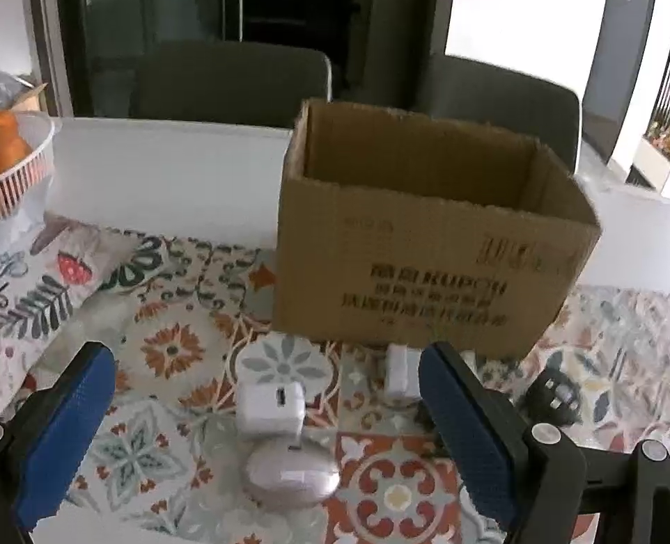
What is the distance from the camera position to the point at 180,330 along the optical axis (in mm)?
347

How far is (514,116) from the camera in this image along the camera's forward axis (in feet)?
2.603

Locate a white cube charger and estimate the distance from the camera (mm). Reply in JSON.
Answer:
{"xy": [270, 410], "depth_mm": 261}

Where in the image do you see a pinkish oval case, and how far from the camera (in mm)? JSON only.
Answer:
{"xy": [291, 476], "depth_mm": 243}

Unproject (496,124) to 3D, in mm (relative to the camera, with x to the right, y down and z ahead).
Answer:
(341, -291, 802)

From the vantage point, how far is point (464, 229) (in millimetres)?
265

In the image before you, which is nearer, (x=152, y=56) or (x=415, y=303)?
(x=415, y=303)

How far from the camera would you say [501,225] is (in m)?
0.261

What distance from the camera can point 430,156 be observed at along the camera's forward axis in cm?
38.5

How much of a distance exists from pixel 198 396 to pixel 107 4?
65.13 inches

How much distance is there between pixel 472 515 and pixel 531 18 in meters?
1.505

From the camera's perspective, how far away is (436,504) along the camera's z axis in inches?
10.43

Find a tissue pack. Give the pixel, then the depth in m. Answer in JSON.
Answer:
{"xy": [8, 302], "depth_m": 0.260}

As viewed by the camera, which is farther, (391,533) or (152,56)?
(152,56)

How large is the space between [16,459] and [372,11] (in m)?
1.686

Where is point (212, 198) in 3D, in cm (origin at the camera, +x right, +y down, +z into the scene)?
(-14.6, -8.8, 49.4)

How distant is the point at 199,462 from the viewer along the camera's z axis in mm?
265

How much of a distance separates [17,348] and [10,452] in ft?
0.881

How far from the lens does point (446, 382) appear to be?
10.2cm

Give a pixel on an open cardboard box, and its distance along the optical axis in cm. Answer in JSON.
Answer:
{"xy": [425, 260], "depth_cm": 28.6}

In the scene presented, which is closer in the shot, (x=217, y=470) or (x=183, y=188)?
(x=217, y=470)
